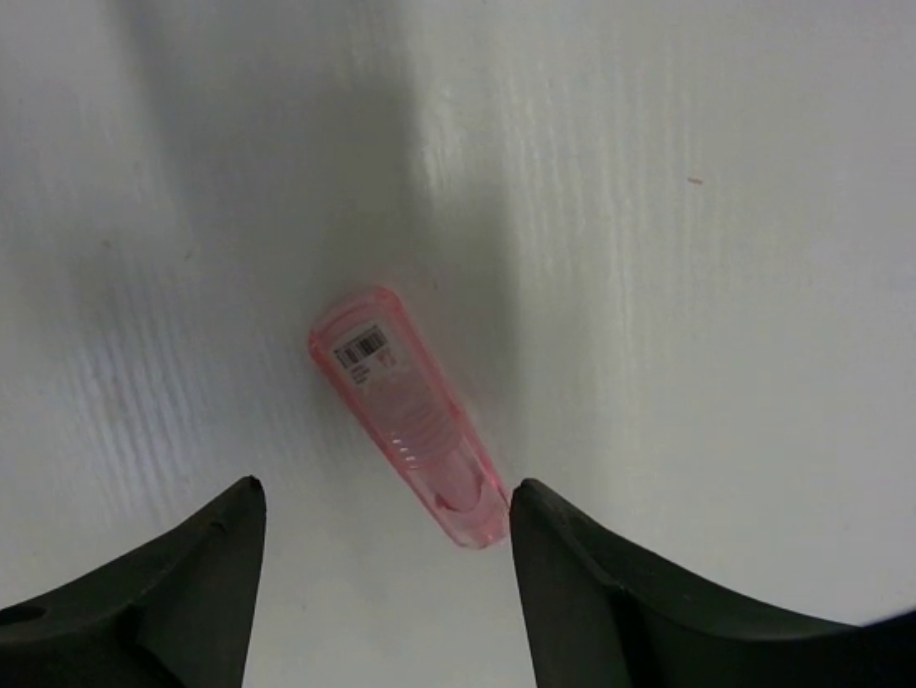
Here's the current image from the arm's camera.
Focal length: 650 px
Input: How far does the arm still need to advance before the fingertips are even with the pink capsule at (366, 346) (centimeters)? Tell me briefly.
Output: Still 3.8 centimetres.
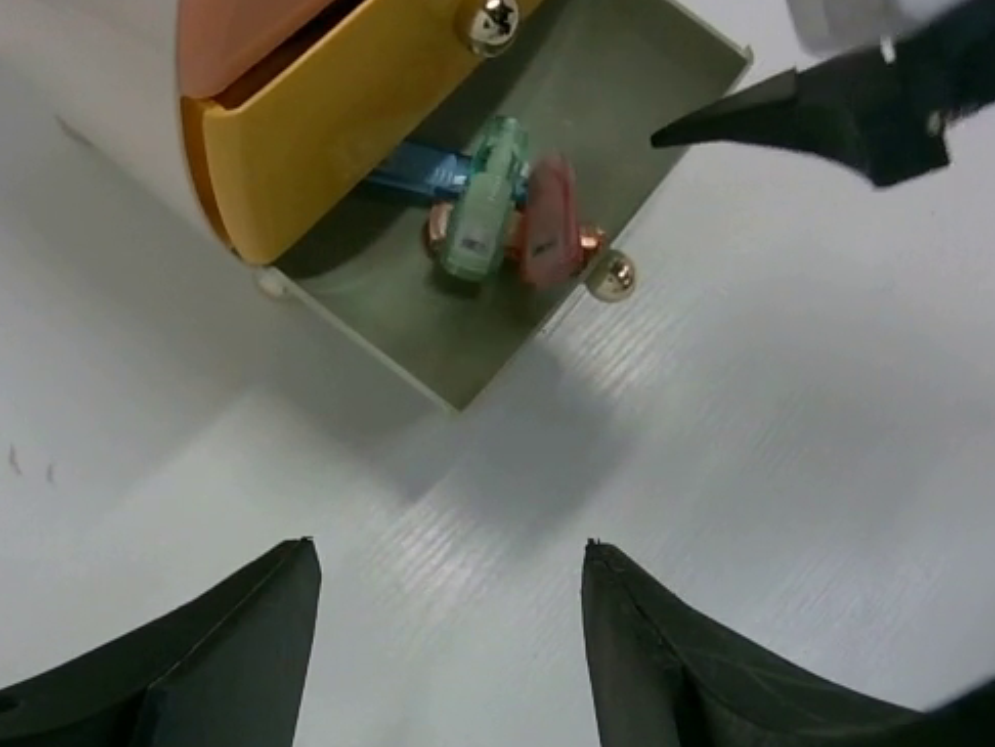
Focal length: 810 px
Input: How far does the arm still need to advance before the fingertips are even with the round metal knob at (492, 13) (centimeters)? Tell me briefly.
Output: Still 21.0 centimetres.
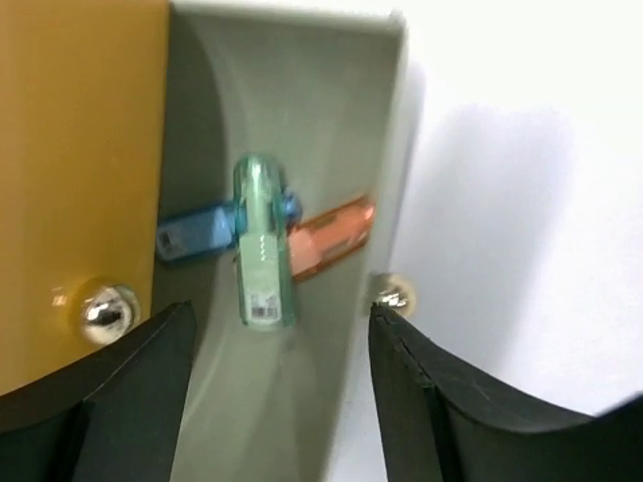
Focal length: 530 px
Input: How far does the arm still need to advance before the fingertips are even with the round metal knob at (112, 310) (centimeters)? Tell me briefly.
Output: Still 1.6 centimetres.
